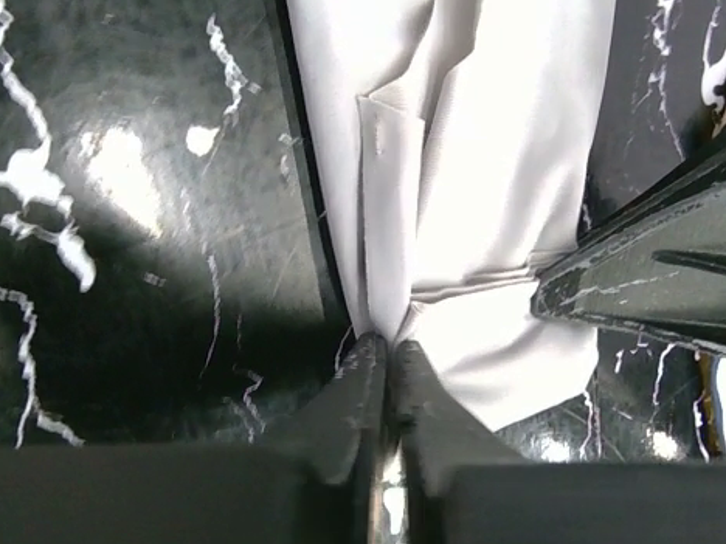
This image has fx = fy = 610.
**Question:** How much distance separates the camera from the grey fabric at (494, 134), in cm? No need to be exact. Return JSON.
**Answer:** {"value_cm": 15}

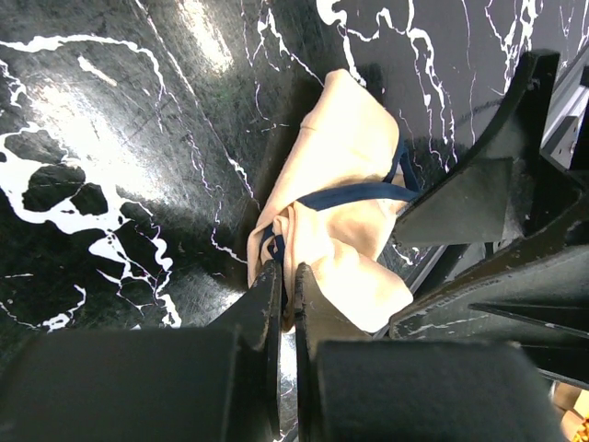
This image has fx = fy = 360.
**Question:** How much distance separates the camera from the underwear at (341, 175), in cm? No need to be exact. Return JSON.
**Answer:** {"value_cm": 17}

